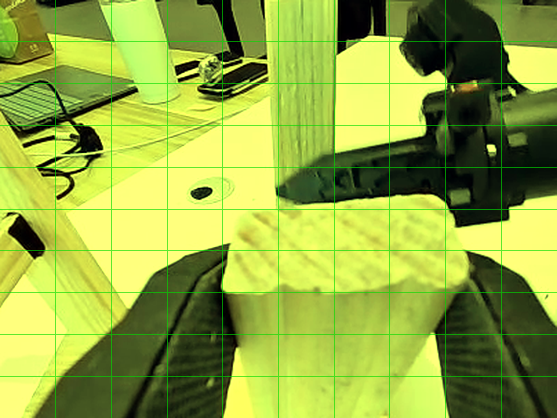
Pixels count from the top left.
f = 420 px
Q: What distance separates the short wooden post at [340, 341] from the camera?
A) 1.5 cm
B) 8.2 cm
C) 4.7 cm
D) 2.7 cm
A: B
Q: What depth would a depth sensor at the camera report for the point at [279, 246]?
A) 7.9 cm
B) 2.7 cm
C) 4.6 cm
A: A
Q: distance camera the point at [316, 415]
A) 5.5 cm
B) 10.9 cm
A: B
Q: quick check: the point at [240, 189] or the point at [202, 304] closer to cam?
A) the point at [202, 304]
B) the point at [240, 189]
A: A
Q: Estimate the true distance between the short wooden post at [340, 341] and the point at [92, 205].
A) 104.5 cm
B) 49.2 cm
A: B
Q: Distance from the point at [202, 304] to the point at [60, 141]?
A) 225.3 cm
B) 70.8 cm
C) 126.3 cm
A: B
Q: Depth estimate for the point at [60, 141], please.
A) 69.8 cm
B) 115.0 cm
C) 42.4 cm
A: A
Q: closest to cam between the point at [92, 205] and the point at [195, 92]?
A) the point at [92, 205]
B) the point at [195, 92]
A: A
